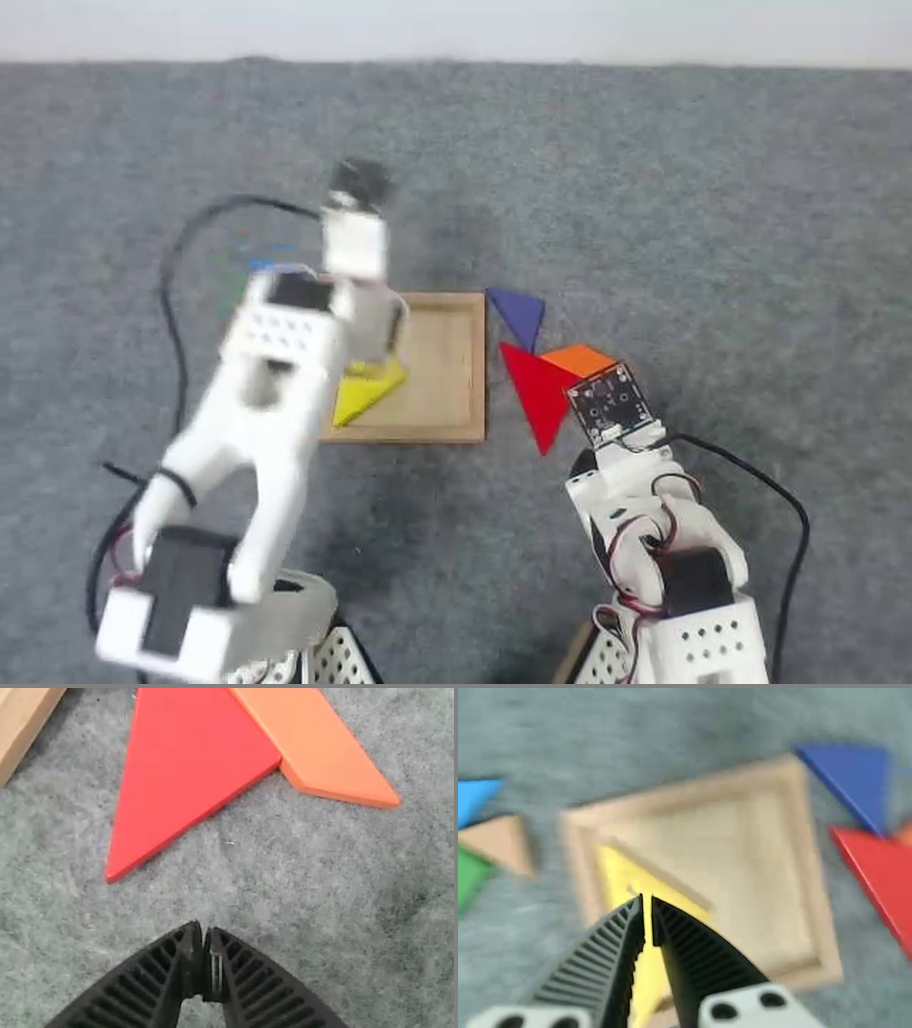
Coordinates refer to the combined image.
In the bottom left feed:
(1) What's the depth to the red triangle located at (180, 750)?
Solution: 14.9 cm
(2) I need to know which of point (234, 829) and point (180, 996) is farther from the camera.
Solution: point (234, 829)
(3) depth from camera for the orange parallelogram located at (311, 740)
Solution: 15.8 cm
